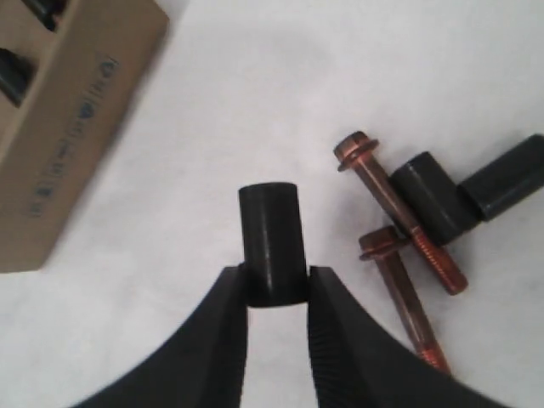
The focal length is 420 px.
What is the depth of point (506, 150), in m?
0.171
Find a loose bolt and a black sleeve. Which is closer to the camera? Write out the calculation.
Loose bolt: pixel (399, 293), depth ≈ 17.0 cm
Black sleeve: pixel (272, 242), depth ≈ 11.4 cm
Compare the depths: 11.4 < 17.0
Answer: black sleeve
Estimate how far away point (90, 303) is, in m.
0.219
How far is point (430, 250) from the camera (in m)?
0.166
